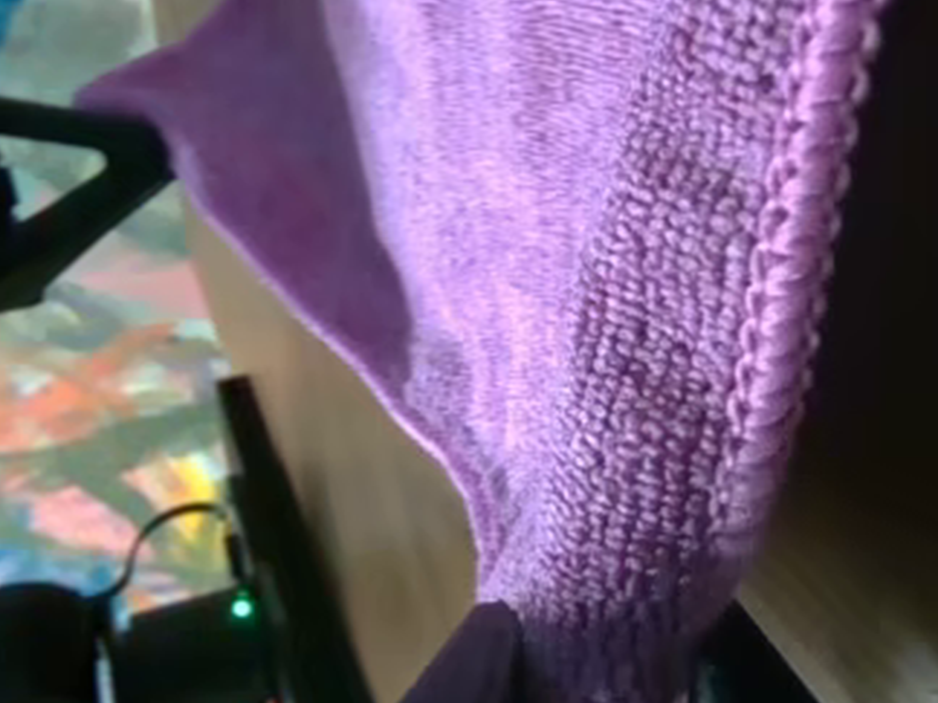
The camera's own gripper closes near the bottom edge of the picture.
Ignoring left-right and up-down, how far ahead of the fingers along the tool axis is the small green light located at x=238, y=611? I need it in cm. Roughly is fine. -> 28 centimetres forward.
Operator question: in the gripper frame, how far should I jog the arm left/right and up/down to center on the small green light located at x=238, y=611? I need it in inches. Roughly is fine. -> Shift 7 inches left and 9 inches down.
